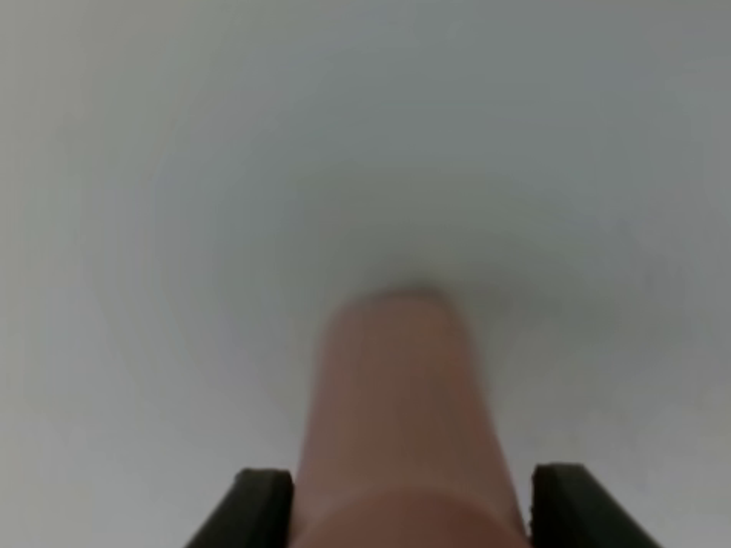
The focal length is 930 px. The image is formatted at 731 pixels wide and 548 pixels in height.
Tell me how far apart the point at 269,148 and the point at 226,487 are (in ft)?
0.21

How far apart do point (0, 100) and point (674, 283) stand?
0.405ft

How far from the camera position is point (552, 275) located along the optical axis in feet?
0.56

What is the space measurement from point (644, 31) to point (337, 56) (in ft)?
0.17

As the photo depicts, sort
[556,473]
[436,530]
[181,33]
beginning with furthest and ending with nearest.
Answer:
[181,33] → [556,473] → [436,530]

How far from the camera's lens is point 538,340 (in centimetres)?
17.2

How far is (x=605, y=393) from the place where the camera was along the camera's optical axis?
6.83 inches

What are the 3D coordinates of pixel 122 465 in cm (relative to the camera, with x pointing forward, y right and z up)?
(17.6, -4.5, -3.6)

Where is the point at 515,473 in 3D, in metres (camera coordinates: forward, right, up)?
(0.176, 0.028, -0.038)

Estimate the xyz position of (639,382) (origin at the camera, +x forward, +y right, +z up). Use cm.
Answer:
(17.3, 5.1, -2.0)

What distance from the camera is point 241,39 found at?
0.16 meters

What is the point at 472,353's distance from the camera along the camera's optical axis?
17.0 cm

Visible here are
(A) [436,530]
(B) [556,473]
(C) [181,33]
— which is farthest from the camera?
(C) [181,33]

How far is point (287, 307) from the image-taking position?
0.17 meters

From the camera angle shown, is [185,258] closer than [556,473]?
No

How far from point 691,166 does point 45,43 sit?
4.51 inches

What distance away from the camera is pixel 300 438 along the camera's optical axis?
0.575 ft

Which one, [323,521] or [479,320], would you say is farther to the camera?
[479,320]

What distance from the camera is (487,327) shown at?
6.75 inches

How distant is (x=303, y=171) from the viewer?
16.6 centimetres

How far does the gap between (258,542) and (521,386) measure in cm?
8.6

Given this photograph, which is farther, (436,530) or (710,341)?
(710,341)
